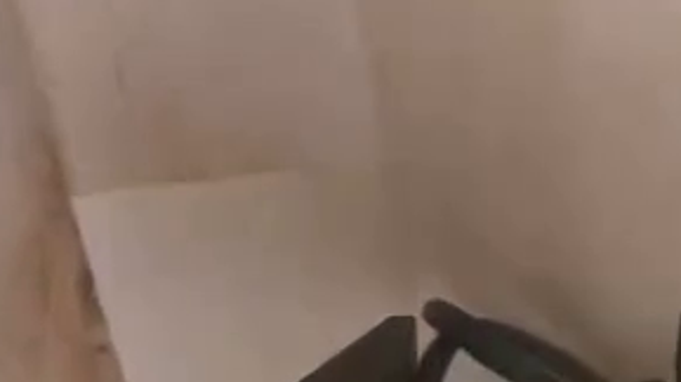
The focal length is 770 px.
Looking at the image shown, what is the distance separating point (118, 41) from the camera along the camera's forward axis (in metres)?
0.114

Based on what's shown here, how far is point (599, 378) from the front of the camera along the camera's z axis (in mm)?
114

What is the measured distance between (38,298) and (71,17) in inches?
1.73

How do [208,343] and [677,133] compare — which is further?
[208,343]

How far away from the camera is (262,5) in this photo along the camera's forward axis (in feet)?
0.361

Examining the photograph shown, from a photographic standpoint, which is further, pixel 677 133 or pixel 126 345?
pixel 126 345

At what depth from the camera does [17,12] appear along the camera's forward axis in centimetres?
11.5

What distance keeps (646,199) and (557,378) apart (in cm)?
3.1

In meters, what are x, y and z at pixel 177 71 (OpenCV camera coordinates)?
(-0.022, -0.017, 0.114)

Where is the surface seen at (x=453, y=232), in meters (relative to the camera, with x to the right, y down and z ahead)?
(0.018, 0.006, 0.116)

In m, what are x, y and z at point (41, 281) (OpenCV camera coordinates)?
(-0.045, 0.014, 0.127)

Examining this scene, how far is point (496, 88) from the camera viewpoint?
0.356ft

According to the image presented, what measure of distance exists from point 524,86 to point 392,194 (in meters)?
0.025

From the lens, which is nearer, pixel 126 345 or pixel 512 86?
pixel 512 86

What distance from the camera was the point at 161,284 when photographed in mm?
125

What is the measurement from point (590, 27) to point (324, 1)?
0.037m

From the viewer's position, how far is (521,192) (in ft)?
0.369

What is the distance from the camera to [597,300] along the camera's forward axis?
0.116 meters

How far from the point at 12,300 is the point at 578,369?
8.8 cm

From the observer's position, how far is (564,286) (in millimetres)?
116

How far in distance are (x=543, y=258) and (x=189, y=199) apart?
0.178 ft
